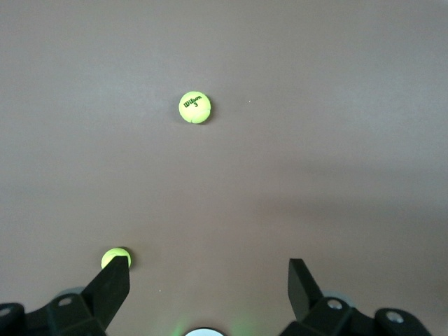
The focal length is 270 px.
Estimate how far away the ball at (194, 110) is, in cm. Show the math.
True size ~ 6.8 cm
Opposite edges: (194, 91), (194, 123)
Size in pixels = 123 - 91 = 32 px
Distance from the camera = focal length * true size / size in pixels = 270 * 6.8 / 32 = 57.4 cm
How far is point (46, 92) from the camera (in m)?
0.64
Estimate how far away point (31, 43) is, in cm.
61.8
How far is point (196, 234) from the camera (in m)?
0.68
